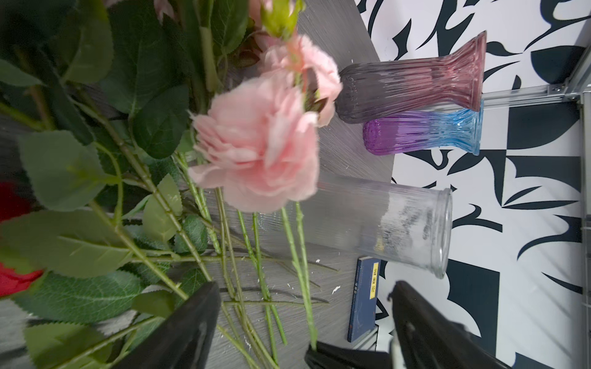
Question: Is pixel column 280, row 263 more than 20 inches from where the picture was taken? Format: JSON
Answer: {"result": false}

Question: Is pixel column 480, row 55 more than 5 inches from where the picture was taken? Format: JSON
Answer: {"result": true}

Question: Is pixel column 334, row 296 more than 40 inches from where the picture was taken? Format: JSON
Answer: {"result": false}

